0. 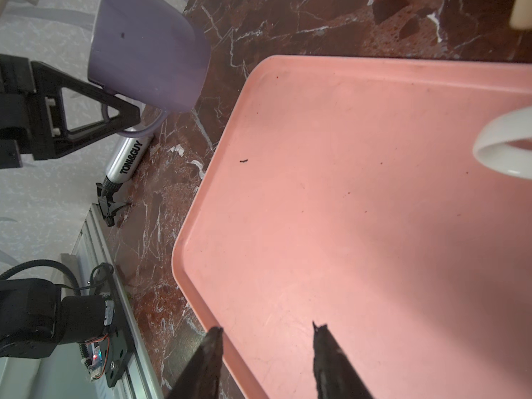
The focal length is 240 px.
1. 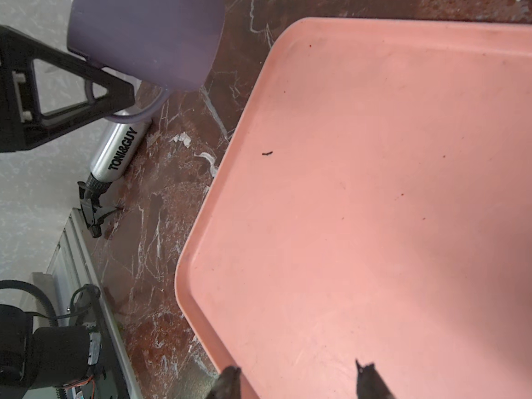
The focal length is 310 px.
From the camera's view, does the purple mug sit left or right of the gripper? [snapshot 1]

Left

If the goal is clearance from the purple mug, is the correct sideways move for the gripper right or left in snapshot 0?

Right

